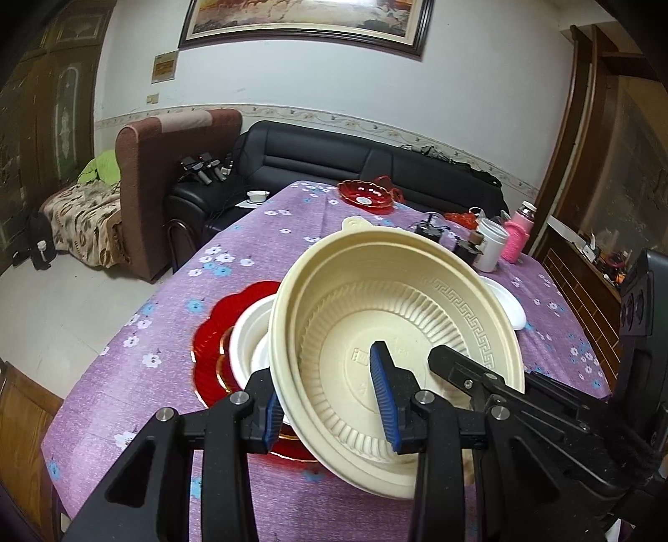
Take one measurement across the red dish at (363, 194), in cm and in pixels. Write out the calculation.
Physical span ≈ 16.5 cm
Edges: (337, 187), (393, 203)
Span in the image = √((393 − 337)² + (203 − 187)²) = 58 px
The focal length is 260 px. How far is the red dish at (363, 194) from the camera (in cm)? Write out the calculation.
Distance from the camera = focal length × physical span / span in the image = 260 × 16.5 / 58 = 74.0 cm
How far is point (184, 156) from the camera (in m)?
1.109
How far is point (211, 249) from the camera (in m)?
0.380
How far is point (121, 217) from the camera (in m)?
0.991
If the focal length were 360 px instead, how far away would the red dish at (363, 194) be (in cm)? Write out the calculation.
Distance from the camera = focal length × physical span / span in the image = 360 × 16.5 / 58 = 102.4 cm
